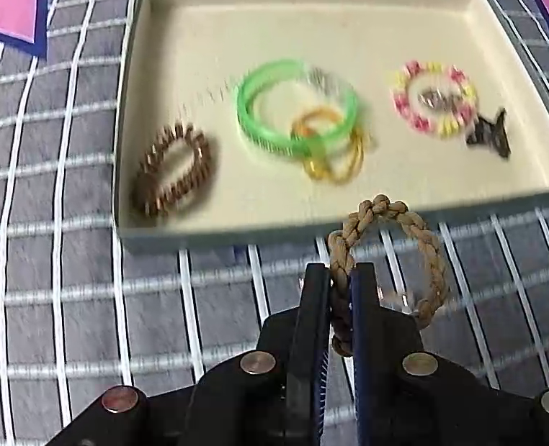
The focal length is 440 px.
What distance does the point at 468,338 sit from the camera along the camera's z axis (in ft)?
0.756

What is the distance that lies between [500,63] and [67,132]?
1.090 ft

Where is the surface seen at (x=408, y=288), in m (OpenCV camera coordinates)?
(0.075, 0.039, 0.242)

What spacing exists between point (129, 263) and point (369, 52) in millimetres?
226

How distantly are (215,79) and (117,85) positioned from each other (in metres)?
0.071

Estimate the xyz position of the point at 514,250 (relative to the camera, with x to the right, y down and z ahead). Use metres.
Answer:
(0.151, 0.021, 0.254)

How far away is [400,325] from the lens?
91 mm

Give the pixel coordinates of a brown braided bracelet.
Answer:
(388, 254)

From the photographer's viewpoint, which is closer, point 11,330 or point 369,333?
point 369,333

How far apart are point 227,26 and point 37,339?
9.93 inches

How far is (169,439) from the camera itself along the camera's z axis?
71 mm

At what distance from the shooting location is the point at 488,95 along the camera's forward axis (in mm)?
303

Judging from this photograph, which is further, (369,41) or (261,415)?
(369,41)

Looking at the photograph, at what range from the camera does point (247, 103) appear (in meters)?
0.275

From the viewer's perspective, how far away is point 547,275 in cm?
24.7

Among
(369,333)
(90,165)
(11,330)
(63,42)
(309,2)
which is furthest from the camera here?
(309,2)

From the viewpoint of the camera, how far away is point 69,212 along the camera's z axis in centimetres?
24.8

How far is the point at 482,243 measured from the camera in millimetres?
255
